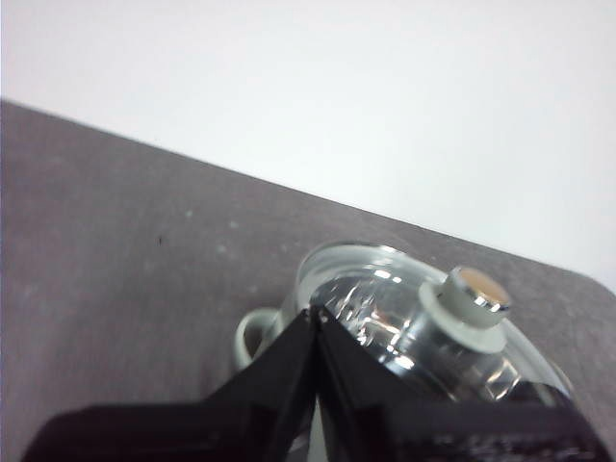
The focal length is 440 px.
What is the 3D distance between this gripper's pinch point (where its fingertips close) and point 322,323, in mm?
17

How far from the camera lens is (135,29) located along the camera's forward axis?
2.175 feet

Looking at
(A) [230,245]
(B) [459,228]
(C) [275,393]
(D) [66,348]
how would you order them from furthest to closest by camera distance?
(B) [459,228]
(A) [230,245]
(D) [66,348]
(C) [275,393]

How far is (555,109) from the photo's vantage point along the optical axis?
850 millimetres

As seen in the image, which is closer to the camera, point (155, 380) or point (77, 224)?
point (155, 380)

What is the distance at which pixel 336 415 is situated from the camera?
9.1 cm

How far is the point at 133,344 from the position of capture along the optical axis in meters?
0.398

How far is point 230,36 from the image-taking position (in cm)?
68.9

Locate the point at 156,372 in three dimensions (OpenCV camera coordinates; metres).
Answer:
(-0.139, 0.123, 0.383)

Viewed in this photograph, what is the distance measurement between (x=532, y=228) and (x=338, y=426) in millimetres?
1040

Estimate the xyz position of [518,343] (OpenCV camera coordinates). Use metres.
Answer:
(0.179, 0.099, 0.388)

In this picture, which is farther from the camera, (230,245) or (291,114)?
(291,114)

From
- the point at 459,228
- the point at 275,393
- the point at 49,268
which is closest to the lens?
the point at 275,393

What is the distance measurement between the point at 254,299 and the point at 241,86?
1.289 ft

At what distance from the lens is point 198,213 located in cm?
63.3

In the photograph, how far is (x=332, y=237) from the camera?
0.722 meters

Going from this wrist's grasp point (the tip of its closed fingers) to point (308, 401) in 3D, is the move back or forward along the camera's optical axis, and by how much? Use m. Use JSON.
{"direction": "back", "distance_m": 0.018}

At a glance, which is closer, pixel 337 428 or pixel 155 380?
pixel 337 428

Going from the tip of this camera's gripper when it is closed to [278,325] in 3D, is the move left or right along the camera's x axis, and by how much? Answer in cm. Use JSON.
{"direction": "left", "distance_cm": 2.6}

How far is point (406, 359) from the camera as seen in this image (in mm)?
355

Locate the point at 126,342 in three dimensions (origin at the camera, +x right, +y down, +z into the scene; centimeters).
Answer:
(-17.1, 10.0, 39.7)

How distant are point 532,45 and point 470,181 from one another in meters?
0.269

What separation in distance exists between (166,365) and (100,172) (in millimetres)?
355

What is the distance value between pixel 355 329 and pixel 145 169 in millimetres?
457

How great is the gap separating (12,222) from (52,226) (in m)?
0.038

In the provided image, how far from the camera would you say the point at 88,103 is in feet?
2.319

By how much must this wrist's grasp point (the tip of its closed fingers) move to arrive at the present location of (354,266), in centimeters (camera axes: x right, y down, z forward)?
(3.7, 0.5, 27.3)
